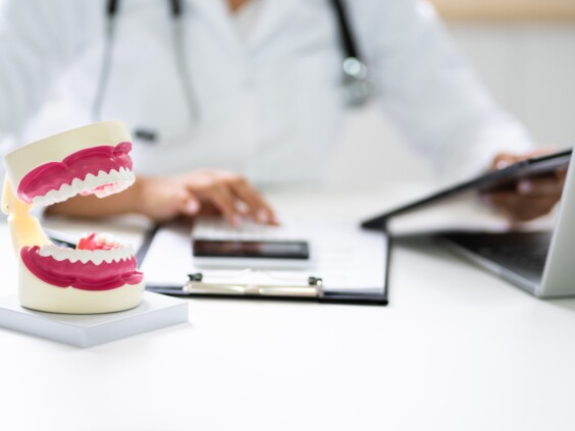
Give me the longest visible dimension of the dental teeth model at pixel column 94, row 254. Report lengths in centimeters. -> about 14 centimetres
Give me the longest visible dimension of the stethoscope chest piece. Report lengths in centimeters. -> about 7 centimetres
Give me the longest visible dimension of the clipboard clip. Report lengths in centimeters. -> about 11 centimetres
